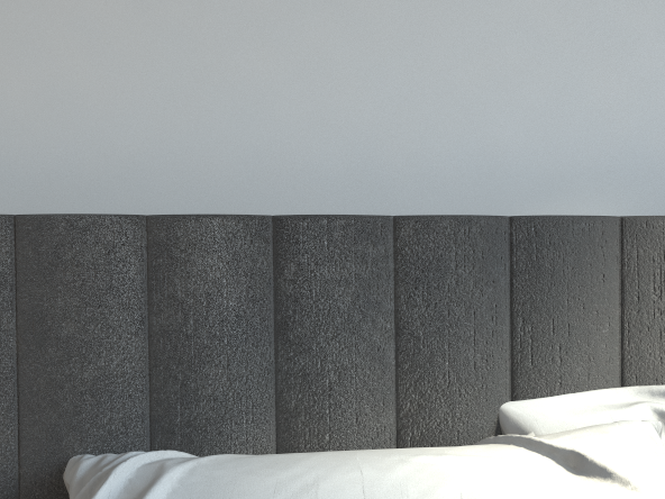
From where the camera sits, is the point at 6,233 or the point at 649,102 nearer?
the point at 6,233

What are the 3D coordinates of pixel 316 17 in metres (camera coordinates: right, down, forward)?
(-0.02, -0.36, 1.55)

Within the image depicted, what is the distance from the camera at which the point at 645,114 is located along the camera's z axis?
160cm

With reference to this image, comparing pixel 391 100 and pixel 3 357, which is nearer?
pixel 3 357

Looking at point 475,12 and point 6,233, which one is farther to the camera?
point 475,12

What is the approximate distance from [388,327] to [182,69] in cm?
50

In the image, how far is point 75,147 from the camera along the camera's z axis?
1.51m

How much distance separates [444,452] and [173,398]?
38cm

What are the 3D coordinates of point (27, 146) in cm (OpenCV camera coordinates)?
(-44, -15, 151)

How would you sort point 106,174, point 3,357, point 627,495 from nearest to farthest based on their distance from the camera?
1. point 627,495
2. point 3,357
3. point 106,174

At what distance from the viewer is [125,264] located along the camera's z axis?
1.36 m

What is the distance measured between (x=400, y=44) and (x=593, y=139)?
35 centimetres

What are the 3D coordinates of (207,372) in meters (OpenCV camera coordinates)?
(-0.17, 0.17, 1.37)

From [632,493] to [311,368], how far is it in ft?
1.57

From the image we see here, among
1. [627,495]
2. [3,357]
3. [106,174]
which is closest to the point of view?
[627,495]

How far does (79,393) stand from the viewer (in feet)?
4.44

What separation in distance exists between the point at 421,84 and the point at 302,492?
70 cm

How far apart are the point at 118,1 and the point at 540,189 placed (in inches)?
27.9

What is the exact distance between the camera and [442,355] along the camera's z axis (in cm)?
140

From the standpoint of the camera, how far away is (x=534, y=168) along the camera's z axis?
158 centimetres

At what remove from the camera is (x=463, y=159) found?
157 centimetres

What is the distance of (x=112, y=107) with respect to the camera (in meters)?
1.52

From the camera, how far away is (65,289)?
135 cm
